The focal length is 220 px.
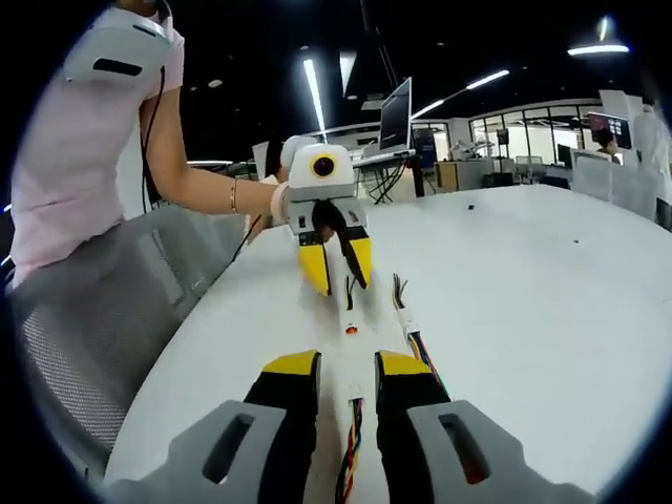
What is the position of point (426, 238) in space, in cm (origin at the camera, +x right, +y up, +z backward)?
(13.5, 2.8, -33.9)

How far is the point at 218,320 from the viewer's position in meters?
0.228

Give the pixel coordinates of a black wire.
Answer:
(350, 297)

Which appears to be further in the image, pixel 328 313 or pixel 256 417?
pixel 328 313

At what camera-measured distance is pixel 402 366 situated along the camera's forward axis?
9.1cm

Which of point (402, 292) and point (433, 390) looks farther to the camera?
point (402, 292)

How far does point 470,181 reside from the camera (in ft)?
13.719

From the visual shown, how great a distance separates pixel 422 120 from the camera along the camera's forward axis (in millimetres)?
4894

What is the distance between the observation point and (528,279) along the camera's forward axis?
0.577 ft

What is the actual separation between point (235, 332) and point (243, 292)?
93mm

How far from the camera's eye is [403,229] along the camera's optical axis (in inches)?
15.93

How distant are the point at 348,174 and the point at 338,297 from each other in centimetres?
13.8

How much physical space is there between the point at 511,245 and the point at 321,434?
0.322 meters

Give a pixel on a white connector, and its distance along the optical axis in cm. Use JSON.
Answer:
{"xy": [351, 327], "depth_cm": 18.5}

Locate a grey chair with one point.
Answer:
[106, 314]

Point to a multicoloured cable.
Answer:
[355, 428]

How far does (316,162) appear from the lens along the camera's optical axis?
22.7 cm

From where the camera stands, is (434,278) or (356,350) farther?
(434,278)

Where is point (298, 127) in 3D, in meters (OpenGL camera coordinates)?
(-1.134, 3.299, -4.928)

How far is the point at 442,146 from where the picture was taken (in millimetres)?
4961

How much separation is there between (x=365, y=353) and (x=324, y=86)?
4.659m
